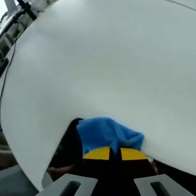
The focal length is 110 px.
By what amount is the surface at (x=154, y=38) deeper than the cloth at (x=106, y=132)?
~5.1cm.
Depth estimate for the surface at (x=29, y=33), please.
~38.5cm.
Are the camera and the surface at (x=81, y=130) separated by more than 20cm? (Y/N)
N.
